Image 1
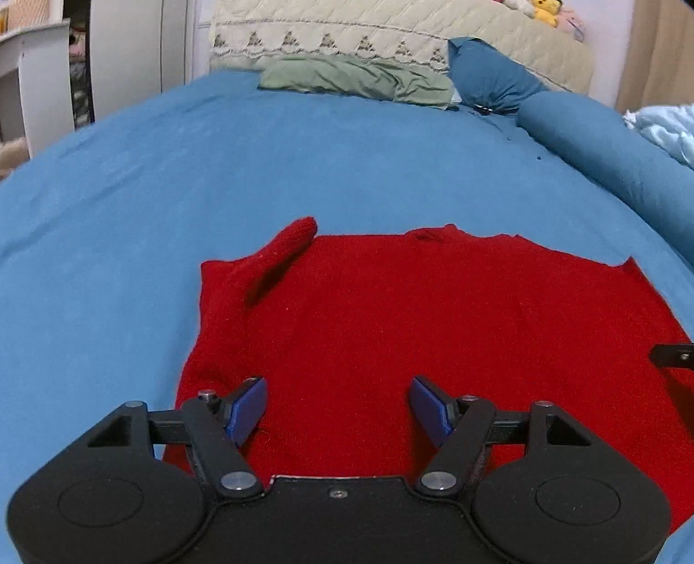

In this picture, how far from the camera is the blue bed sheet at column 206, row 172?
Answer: 13.2 inches
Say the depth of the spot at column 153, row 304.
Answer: 7.1 inches
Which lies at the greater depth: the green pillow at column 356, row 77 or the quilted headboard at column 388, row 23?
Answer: the quilted headboard
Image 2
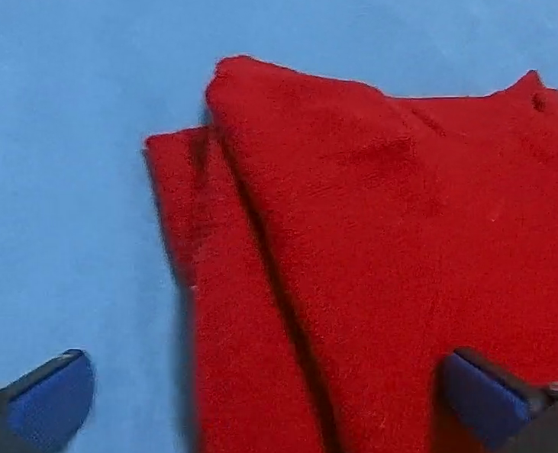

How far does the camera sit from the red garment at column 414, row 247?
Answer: 6.4 inches
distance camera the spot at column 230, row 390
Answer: 5.1 inches
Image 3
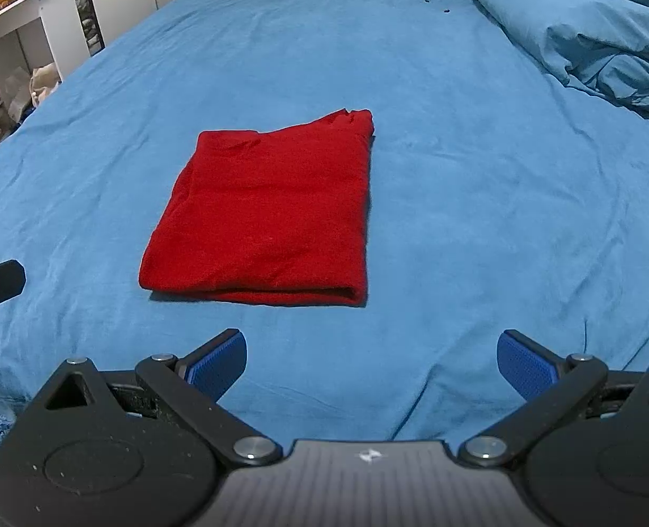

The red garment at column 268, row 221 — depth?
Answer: 15.7 inches
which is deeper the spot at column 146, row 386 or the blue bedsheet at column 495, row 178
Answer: the blue bedsheet at column 495, row 178
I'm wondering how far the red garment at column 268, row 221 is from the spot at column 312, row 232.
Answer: 1.9 inches
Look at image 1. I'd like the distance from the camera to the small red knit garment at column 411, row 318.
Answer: 7.6 inches
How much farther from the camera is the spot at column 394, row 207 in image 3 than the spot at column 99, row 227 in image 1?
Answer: 7.8 inches
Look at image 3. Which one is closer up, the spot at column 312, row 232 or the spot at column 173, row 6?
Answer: the spot at column 312, row 232
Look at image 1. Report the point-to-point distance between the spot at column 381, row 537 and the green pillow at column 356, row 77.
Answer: 42.8 inches
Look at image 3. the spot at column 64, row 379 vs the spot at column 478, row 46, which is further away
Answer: the spot at column 478, row 46
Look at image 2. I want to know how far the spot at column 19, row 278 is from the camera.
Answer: 5.5 inches
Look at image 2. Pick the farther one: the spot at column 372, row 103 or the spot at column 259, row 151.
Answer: the spot at column 372, row 103
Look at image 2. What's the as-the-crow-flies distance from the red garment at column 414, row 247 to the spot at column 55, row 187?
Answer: 4.3 inches
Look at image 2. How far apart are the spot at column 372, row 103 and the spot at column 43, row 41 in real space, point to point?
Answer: 5.1 inches
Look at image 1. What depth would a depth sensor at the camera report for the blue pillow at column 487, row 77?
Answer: 41.7 inches
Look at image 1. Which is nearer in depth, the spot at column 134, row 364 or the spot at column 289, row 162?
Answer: the spot at column 134, row 364
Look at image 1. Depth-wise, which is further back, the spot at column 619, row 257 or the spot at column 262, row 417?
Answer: the spot at column 619, row 257
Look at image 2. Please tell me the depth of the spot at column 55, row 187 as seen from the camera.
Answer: 6.4 inches
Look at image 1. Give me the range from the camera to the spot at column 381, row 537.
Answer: 1.7 inches
